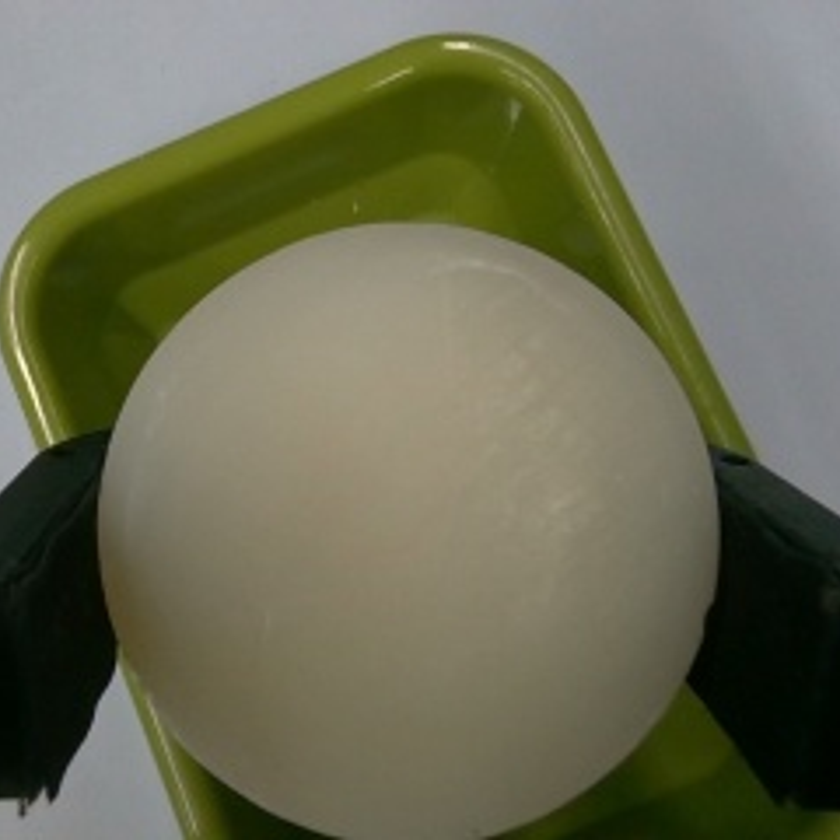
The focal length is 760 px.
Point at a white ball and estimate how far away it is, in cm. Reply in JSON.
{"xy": [411, 516], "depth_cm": 7.1}
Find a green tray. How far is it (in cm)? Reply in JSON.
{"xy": [442, 134], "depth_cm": 12.2}
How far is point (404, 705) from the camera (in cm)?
7.2
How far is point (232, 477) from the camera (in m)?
0.073
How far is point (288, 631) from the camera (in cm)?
7.3
